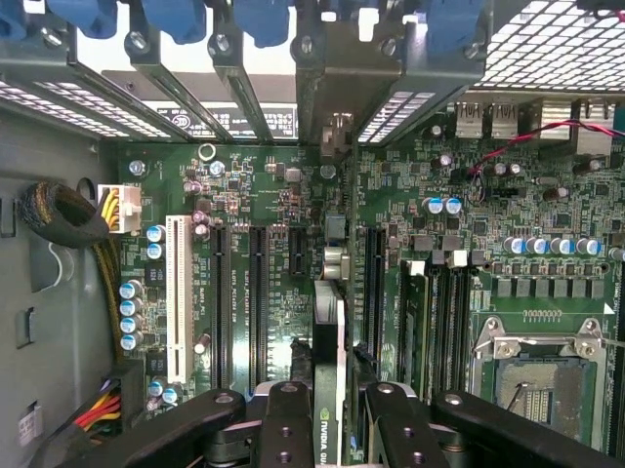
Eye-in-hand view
[request] Would you say the processor socket at (542, 361) sits under 29 centimetres away from the camera?
[reply] Yes.
[request] in the picture how much farther away the gpu at (327, 351) is than the spot at (458, 79)
[centimetres]
[reply] Approximately 3.5 centimetres.
[request] Compute the norm of the vector from the spot at (284, 246) to the green motherboard at (283, 205). [centimetres]
[reply] Approximately 2.2 centimetres.
[request] please estimate depth for the spot at (141, 95)
[centimetres]
[reply] Approximately 12.1 centimetres.
[request] Please tell me whether the spot at (489, 66) or the green motherboard at (283, 205) is farther from the camera.
[reply] The green motherboard at (283, 205).
[request] How far is the spot at (467, 54) from me, looking through this camera, in centimetres?
[reply] Approximately 9.3 centimetres.
[request] Is the spot at (284, 246) nearer the camera than the spot at (264, 406), or is it the reverse?
[reply] The spot at (264, 406).
